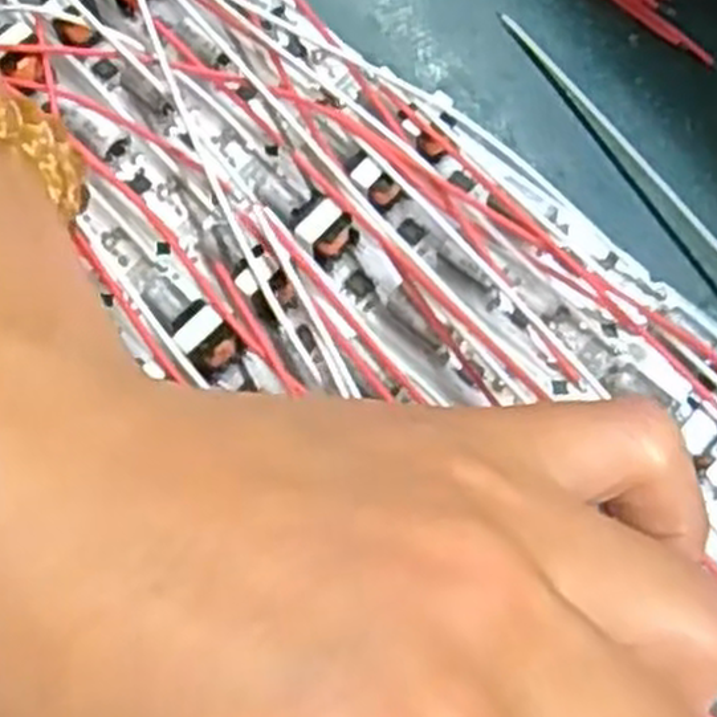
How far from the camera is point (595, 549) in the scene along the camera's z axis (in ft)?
0.456

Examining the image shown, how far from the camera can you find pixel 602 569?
138 mm

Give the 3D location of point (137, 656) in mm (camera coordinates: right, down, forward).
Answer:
(-23, 30, 112)

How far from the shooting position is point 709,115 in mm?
209

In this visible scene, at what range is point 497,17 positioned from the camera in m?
0.221

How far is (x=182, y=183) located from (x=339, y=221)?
3.8 centimetres

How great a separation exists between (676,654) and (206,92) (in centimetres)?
13.8

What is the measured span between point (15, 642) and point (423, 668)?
0.143ft

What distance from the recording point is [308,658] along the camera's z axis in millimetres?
110

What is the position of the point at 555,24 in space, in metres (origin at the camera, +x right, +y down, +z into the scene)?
(0.044, -0.074, 0.219)

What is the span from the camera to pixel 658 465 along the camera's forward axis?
0.496 feet

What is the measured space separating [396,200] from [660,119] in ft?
0.192

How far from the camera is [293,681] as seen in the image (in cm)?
10.8

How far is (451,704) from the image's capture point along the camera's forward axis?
106 mm

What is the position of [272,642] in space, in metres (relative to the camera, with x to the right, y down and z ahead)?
(-0.009, 0.028, 0.111)

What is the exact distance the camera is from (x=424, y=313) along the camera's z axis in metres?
0.191
